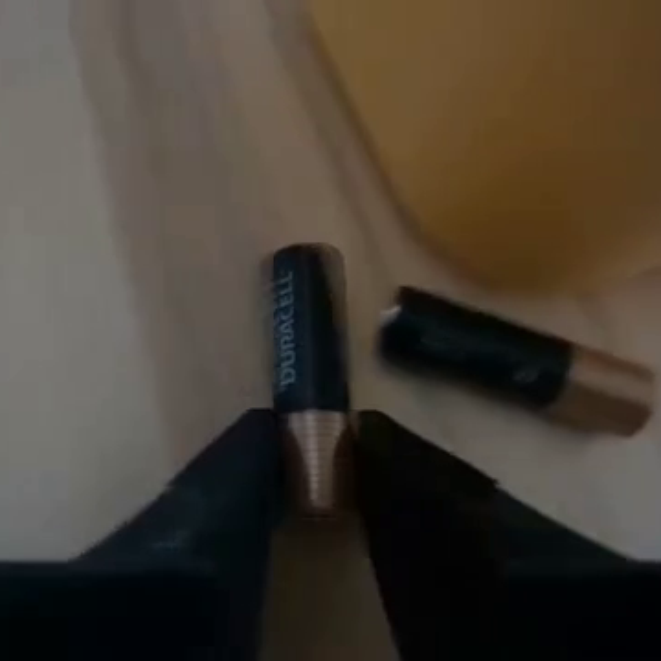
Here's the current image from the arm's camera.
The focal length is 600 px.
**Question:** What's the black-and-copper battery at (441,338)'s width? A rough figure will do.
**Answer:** 12 millimeters

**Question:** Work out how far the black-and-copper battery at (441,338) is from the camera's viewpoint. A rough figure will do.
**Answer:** 101 millimeters

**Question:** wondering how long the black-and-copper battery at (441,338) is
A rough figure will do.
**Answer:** 47 millimeters

